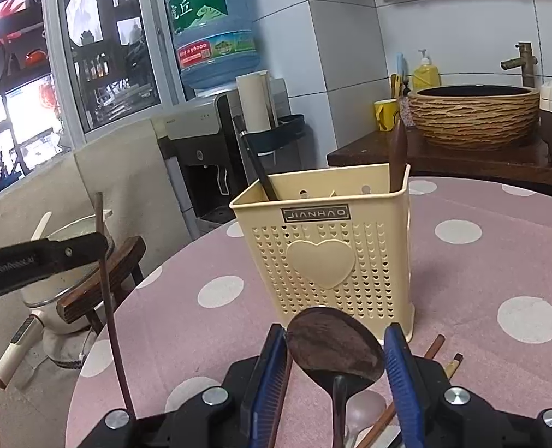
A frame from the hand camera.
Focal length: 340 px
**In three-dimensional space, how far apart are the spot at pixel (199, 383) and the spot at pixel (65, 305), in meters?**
Looks like 0.371 meters.

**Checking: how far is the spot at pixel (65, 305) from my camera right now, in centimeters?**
About 51.4 centimeters from the camera.

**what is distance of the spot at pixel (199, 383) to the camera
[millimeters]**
That's 312 millimeters.

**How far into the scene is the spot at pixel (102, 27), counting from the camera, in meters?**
It's roughly 0.962 meters from the lens.

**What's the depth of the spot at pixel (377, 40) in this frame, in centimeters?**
Its depth is about 110.1 centimeters.

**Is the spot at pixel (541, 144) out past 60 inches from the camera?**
no

